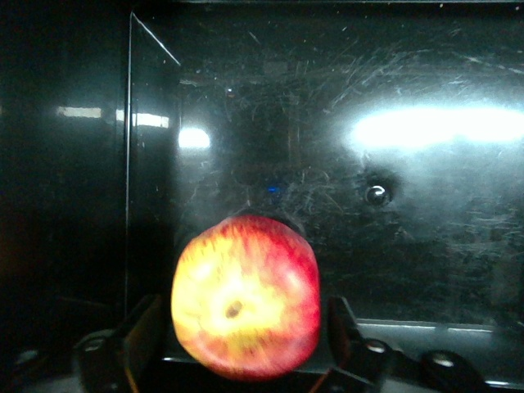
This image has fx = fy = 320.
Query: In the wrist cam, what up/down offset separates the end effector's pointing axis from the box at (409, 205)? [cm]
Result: 5.8 cm up
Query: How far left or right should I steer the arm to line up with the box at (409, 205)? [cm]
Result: 9.3 cm to the right
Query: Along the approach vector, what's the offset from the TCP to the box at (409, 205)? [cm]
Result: 2.1 cm
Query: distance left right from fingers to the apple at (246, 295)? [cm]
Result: 0.3 cm to the right
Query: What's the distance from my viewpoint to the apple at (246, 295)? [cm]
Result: 12.1 cm
